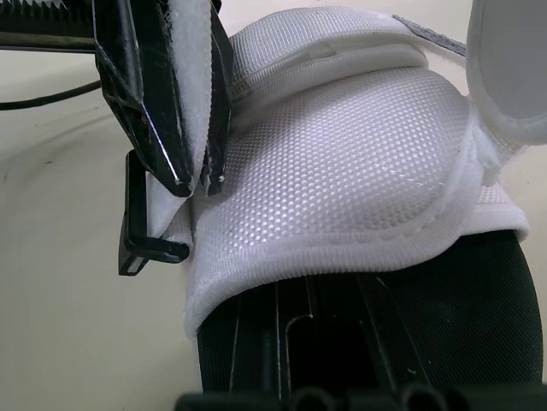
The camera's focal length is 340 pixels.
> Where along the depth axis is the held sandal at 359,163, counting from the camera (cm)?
6.7
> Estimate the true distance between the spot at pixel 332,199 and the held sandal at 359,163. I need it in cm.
1.0
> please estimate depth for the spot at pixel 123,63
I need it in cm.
6.7
